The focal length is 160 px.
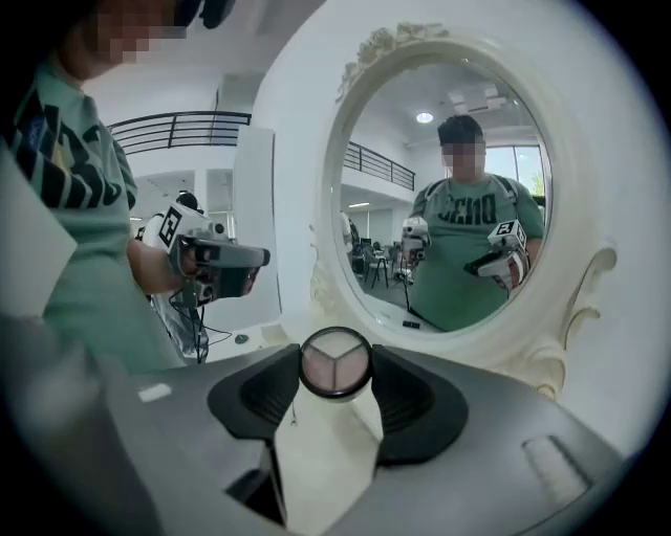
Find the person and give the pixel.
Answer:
(472, 231)

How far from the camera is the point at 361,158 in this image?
12.060 feet

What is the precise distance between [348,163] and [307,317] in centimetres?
410.7

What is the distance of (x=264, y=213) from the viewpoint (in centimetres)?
99.3

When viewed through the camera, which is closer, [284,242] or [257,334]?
[257,334]

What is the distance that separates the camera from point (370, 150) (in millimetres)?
3704

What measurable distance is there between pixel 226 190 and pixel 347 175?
2774 millimetres

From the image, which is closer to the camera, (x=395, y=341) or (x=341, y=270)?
(x=395, y=341)

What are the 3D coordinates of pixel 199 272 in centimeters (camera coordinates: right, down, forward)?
(-20.9, 0.9, 20.0)

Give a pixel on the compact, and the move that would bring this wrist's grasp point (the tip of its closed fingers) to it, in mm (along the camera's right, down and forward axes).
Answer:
(337,362), offset (8, 7, -17)

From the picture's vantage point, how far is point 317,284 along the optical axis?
0.518 meters

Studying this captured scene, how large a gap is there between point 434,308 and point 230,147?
3.741 meters

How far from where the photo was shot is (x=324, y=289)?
48.0cm

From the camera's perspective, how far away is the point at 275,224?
3.397ft

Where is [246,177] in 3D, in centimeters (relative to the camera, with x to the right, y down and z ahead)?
(-57.7, -58.4, 87.3)

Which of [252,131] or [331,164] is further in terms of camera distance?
[252,131]

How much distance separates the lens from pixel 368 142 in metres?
3.597

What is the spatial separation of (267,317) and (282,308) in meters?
0.147

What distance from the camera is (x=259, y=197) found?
0.949 meters
